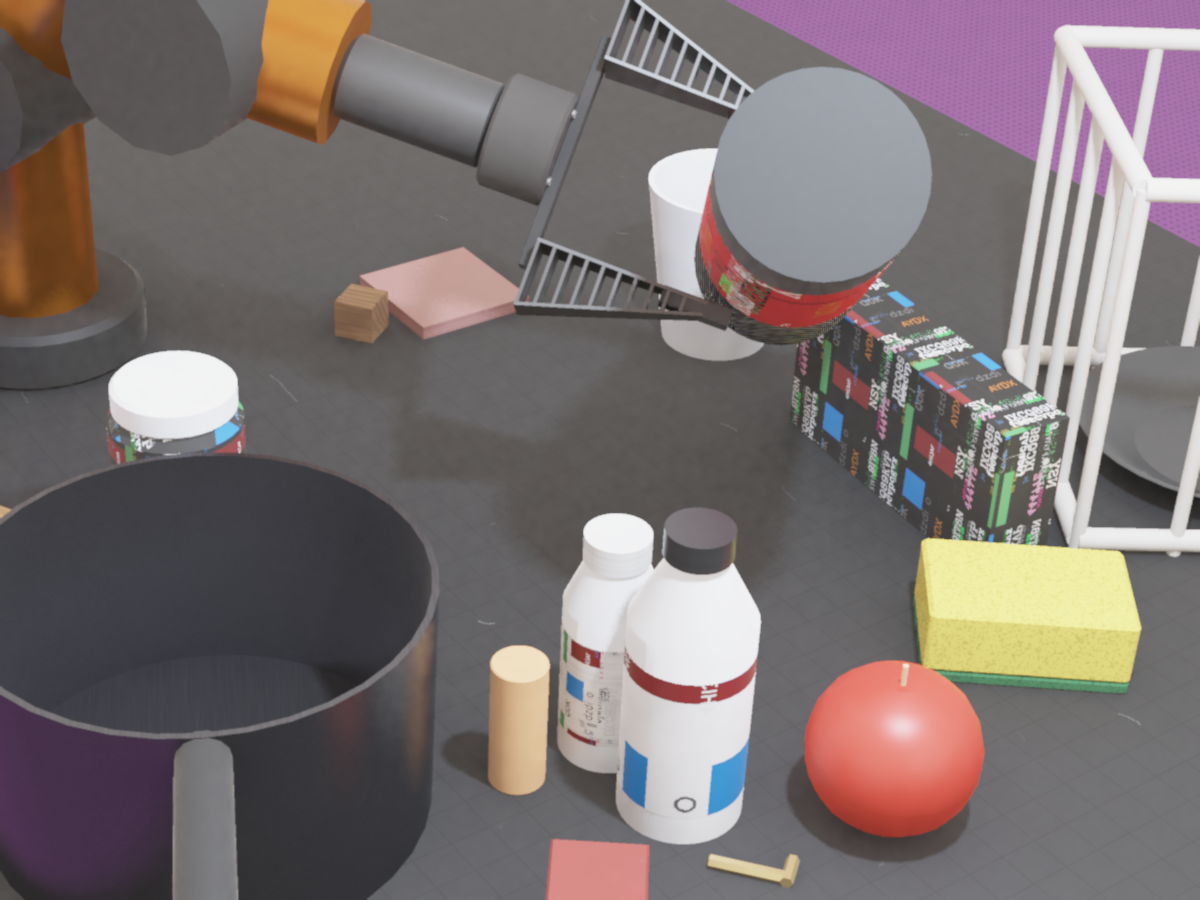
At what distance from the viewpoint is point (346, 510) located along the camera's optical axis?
995 millimetres

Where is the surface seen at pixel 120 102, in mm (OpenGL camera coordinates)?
(-225, 163, -1040)

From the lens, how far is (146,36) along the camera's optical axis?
1.01 metres

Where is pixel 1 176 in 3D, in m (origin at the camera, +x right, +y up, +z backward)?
(-0.326, 0.149, -1.210)

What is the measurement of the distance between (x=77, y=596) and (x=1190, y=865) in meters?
0.51

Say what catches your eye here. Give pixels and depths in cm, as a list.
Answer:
- tile (444, 292): 135.9 cm

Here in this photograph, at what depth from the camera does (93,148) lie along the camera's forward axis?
1.53 metres

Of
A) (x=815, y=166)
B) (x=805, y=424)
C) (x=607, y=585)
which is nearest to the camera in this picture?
(x=815, y=166)

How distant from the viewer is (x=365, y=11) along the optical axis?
105.5 centimetres

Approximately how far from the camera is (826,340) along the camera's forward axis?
1.21 metres

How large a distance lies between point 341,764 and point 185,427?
0.21 metres

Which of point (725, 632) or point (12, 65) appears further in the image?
point (12, 65)

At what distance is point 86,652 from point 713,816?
29.9cm

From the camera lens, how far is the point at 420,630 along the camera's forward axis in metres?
0.90

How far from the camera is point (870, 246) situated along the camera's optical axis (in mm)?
895

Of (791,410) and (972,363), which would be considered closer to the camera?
(972,363)

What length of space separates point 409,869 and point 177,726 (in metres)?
0.14

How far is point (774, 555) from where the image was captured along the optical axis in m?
1.15
